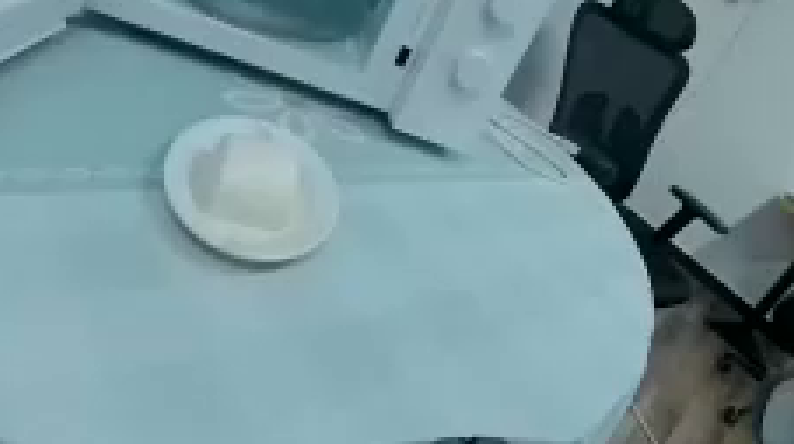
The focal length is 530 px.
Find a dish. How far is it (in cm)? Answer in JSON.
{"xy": [253, 190], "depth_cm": 32.4}
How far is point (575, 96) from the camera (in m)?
1.523
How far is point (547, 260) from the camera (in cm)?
51.1
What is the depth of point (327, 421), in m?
0.246
